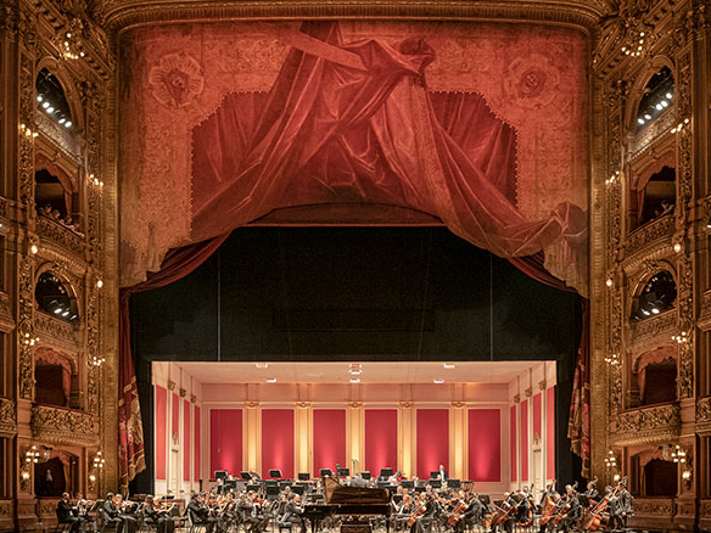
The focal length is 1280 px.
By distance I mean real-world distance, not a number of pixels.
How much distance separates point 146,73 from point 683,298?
50.4 feet

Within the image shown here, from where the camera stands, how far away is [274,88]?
33.4 m

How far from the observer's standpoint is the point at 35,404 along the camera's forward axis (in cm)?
2797

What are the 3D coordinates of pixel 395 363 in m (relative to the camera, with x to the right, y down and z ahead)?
(1.14, 2.79, 37.11)

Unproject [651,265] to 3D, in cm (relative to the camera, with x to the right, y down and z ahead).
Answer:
(693, -2, 3001)

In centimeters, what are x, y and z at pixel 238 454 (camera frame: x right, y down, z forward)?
(-394, 630, 4316)

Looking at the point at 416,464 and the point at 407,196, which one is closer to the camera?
the point at 407,196

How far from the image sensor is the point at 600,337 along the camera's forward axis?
32982mm

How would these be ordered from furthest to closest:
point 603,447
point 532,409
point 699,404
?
point 532,409 > point 603,447 > point 699,404

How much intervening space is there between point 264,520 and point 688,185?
1186 centimetres

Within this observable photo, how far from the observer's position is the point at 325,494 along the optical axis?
96.5ft

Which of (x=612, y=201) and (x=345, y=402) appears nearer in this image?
(x=612, y=201)

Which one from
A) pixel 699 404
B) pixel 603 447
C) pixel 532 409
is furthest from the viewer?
pixel 532 409

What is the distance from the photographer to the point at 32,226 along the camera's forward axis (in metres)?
28.2

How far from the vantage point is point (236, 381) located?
42.7 meters

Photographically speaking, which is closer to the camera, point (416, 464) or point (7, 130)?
point (7, 130)

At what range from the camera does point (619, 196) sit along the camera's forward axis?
32.4 m

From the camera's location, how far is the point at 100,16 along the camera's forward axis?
33.7m

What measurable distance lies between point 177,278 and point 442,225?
23.8 ft

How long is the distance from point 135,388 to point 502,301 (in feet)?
33.4

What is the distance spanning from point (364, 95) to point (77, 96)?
24.2ft

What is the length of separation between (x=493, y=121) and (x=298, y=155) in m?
5.18

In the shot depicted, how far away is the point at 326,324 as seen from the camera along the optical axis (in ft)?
117
